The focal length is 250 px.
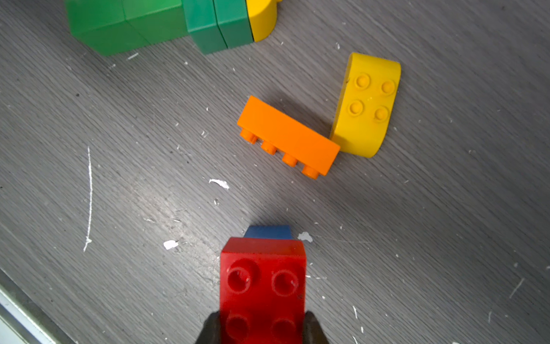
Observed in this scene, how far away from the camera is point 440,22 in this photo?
0.18 m

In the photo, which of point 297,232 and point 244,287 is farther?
point 297,232

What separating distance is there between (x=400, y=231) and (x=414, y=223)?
11mm

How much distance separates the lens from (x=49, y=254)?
0.19m

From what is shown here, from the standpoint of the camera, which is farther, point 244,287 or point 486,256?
point 486,256

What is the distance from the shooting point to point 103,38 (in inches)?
6.49

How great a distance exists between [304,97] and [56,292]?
0.808 feet

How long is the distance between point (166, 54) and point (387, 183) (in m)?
0.18

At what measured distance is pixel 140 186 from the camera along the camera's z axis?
0.613ft

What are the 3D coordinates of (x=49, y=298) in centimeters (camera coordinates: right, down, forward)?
(-18.6, 9.7, 19.1)

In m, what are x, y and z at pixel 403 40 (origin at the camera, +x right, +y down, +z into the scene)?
(0.088, -0.084, 0.179)

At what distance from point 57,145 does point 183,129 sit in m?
0.10

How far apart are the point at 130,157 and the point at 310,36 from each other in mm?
158

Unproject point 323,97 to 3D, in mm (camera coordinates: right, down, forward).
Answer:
(34, -49, 181)

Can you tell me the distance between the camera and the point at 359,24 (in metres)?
0.18

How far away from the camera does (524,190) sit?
17.7 cm

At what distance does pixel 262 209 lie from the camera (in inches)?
7.21

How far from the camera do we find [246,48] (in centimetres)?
18.2

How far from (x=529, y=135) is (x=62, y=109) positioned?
1.119 feet

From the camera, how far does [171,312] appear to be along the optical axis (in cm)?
18.7

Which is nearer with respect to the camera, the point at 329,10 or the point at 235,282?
the point at 235,282
